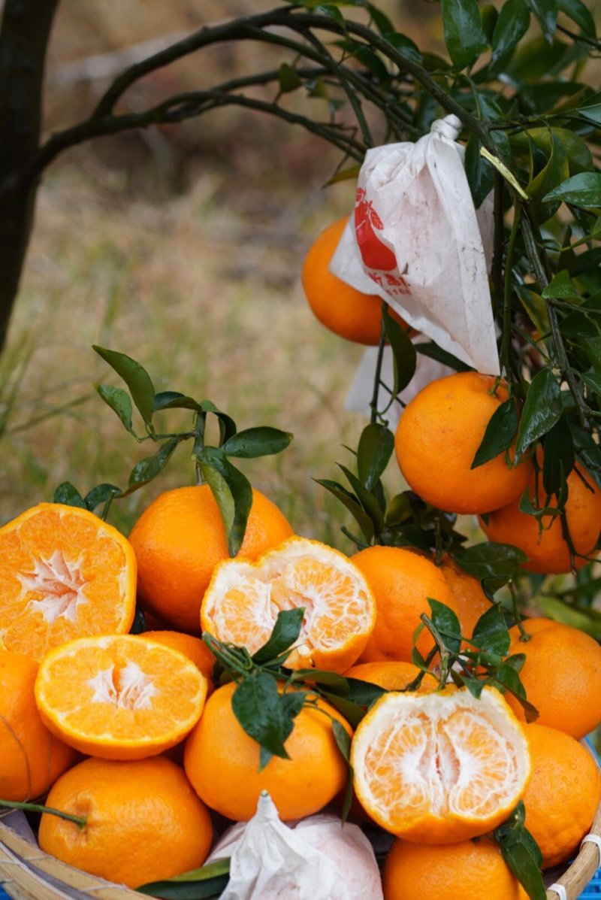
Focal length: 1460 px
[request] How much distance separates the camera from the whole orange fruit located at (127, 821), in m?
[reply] 0.656m
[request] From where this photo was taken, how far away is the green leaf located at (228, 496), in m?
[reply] 0.753m
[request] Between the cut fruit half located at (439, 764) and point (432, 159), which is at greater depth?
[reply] point (432, 159)
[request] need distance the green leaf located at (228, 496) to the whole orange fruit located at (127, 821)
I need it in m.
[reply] 0.177m
